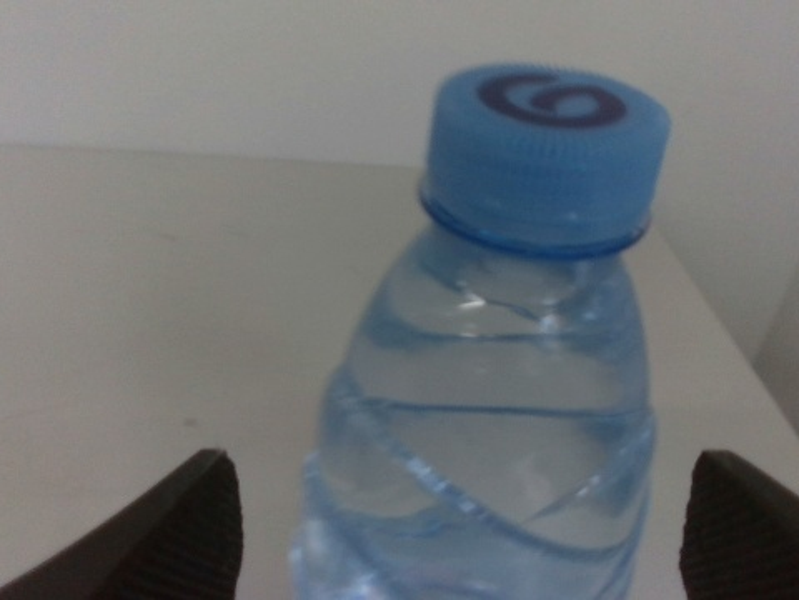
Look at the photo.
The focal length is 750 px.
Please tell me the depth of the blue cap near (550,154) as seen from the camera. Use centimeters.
45.1
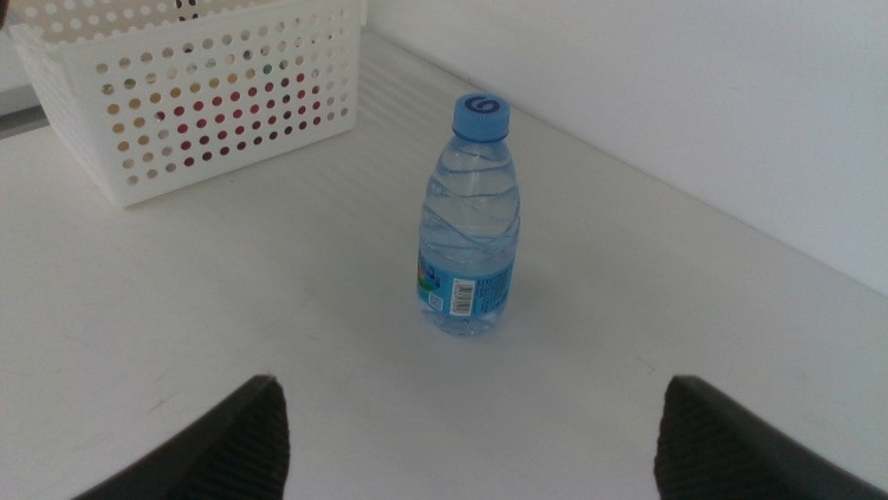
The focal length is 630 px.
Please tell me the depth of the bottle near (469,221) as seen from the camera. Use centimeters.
37.0
